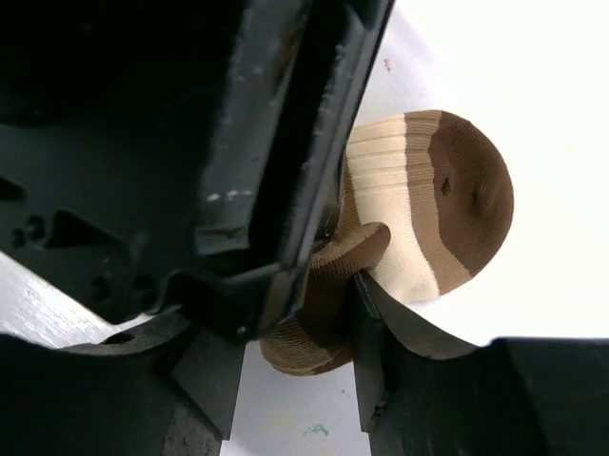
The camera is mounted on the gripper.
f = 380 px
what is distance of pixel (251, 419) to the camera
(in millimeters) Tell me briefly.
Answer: In camera coordinates, pixel (251, 419) has a depth of 148 mm.
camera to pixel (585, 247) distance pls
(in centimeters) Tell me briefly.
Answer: Measured from the camera, pixel (585, 247) is 18.9 cm away.
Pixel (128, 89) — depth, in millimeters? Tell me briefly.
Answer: Seen from the camera, pixel (128, 89) lies at a depth of 40 mm.
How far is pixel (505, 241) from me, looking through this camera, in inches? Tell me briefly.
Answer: Measured from the camera, pixel (505, 241) is 7.0 in away.
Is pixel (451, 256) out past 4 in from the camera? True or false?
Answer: true
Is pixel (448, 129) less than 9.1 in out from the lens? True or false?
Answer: true
